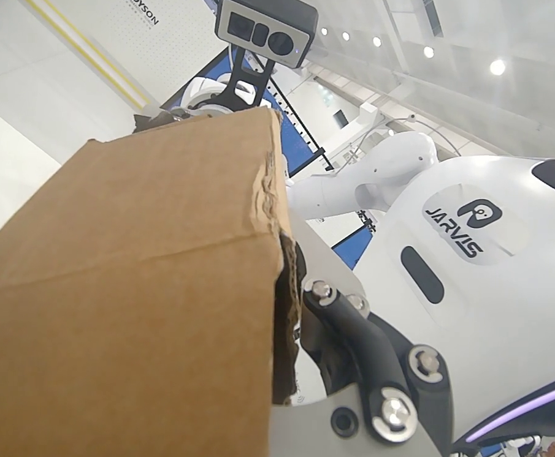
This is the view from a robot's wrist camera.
**Question:** what depth is the spot at [454, 122] at
**Answer:** 17.9 ft

**Question:** Please tell me the depth of the spot at [496, 130] as seen from the camera.
**Answer:** 15.8 ft

**Question:** Looking at this photo, what's the depth of the spot at [465, 60]?
**Answer:** 14.9 ft

**Question:** Am I right that the spot at [481, 380] is closer to the camera than the spot at [370, 277], or not? Yes or no?
**Answer:** yes

**Question:** What's the length of the vector from the spot at [496, 130] to the spot at [465, 60]?
**Answer:** 4.3 ft

**Question:** I want to know how far the spot at [139, 5] is from the camera.
**Answer:** 7.3 ft

**Question:** camera to the spot at [97, 98] distance pls
**Answer:** 7.1 ft

**Question:** Measure how far the spot at [454, 122] and the spot at [139, 5] are from each other.
**Answer:** 18.4 ft

